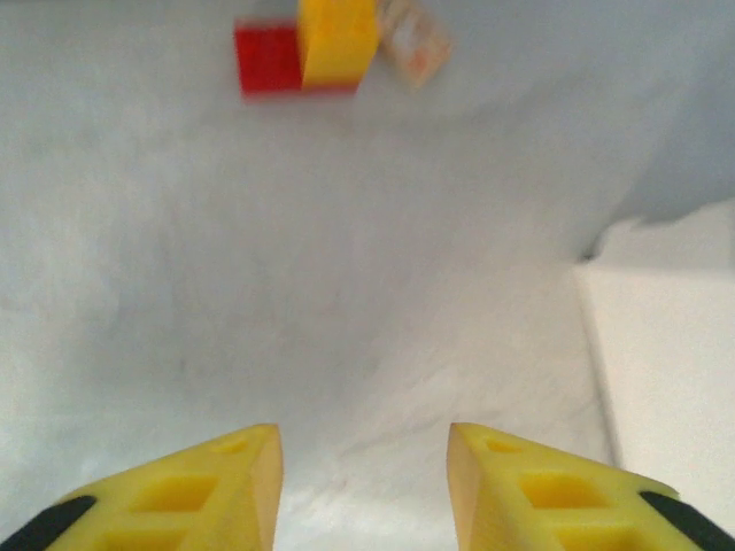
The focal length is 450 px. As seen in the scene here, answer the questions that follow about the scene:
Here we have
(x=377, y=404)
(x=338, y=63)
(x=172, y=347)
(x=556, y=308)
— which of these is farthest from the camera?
(x=556, y=308)

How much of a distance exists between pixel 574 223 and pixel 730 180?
5.08 inches

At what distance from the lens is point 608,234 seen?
0.295m

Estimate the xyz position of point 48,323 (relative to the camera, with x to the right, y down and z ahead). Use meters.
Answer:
(-0.161, 0.024, 0.230)

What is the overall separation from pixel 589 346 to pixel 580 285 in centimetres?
4.1

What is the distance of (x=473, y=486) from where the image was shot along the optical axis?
74 mm

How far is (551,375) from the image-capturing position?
0.947 feet

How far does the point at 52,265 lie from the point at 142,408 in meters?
0.087

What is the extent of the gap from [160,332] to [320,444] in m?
0.110

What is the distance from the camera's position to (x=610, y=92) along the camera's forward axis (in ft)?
0.961

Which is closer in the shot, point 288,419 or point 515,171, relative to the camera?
point 288,419

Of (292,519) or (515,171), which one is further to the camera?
(515,171)

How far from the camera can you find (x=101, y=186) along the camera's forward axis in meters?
0.234

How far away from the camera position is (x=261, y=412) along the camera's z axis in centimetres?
25.2

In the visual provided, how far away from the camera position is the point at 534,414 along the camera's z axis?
0.940ft

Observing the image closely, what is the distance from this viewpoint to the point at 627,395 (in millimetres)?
300

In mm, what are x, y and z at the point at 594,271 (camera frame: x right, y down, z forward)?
(153, -4, 293)
